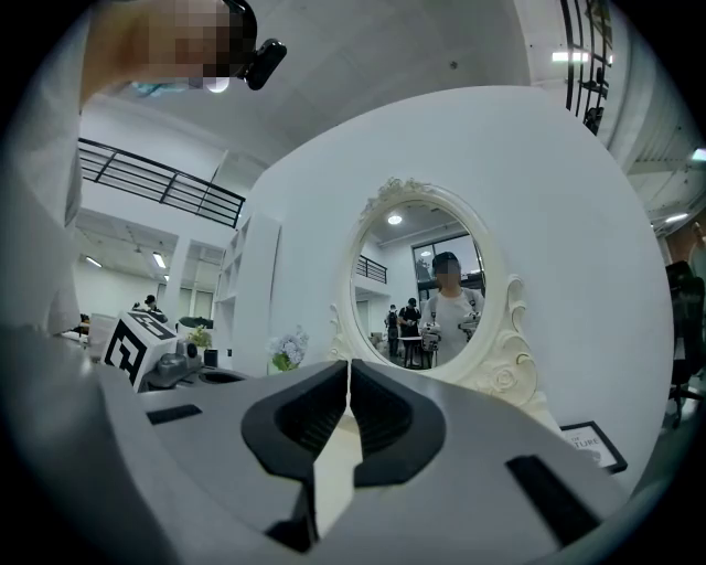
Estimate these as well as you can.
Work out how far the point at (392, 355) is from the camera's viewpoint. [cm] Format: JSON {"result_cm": 52.0}
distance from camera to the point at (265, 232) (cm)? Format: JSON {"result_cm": 122.7}
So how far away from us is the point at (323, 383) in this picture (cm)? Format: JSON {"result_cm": 7.7}
